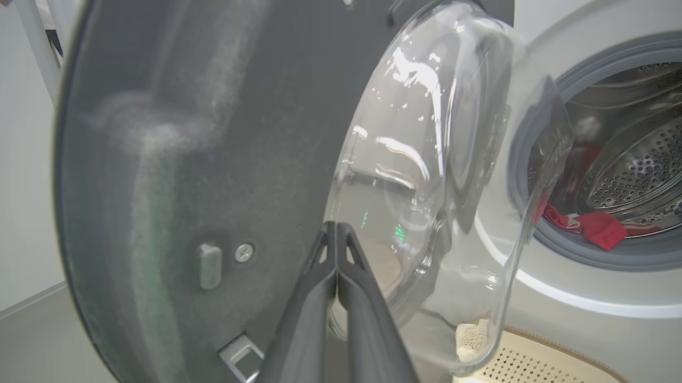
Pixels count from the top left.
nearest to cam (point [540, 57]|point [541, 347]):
point [540, 57]
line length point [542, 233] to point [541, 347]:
21.8cm
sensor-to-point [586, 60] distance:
31.8cm
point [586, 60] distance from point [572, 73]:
2.0cm
